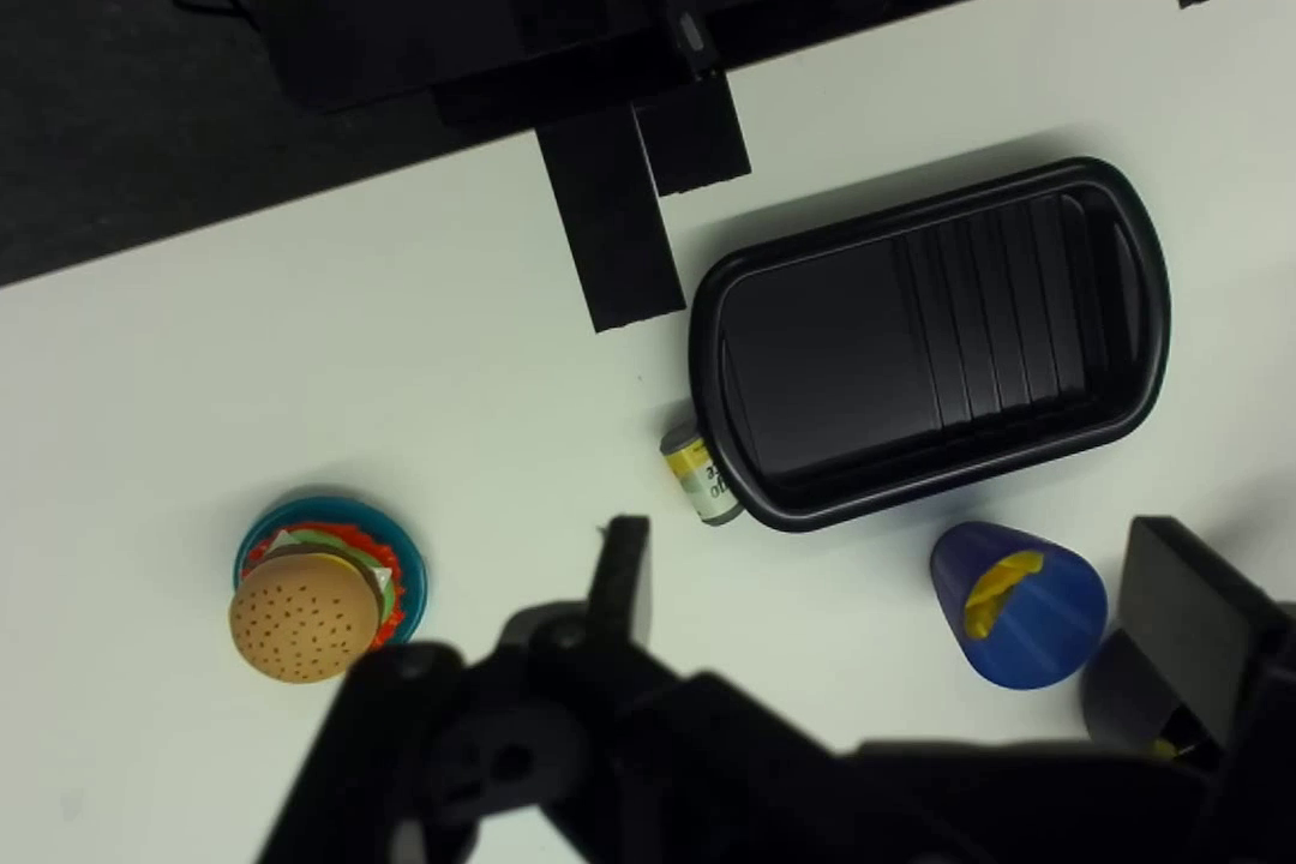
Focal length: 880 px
[request] Length of the black rectangular tray @ (831, 359), in metres? Number only.
[reply] 0.251
[request] How wide is the black rectangular tray @ (831, 359) from the gripper's point of view, in metres? Number only.
[reply] 0.152
[request] depth from camera for the black rectangular tray @ (831, 359)
Measure in metres. Number only.
[reply] 0.481
